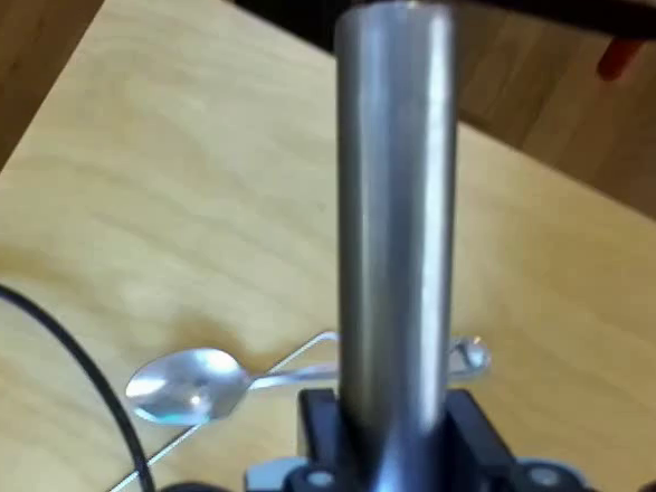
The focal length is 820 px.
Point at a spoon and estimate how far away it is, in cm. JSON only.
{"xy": [189, 386], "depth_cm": 43.6}
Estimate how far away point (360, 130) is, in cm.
13.4
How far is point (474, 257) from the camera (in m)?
0.450
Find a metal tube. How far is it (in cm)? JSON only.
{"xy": [393, 34], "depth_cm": 12.6}
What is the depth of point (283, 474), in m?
0.140
